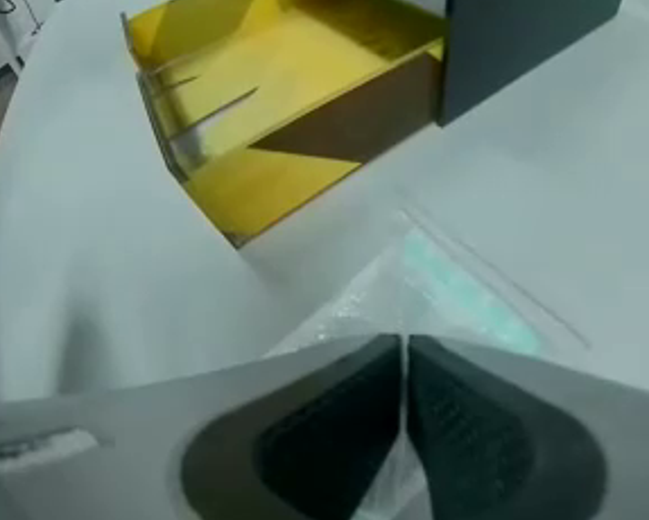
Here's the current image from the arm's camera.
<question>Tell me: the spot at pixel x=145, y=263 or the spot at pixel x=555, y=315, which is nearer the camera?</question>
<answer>The spot at pixel x=555, y=315.</answer>
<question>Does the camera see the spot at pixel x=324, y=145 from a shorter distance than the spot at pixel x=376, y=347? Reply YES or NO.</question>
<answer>NO.</answer>
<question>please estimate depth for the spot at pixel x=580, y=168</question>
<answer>13.6 centimeters.</answer>
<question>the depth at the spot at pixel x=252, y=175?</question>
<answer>12.7 centimeters.</answer>
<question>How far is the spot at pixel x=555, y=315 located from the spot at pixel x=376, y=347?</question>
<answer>7.0 centimeters.</answer>
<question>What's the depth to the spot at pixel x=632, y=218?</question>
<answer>11.9 centimeters.</answer>
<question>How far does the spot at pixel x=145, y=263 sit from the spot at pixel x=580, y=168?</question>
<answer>21.8 centimeters.</answer>
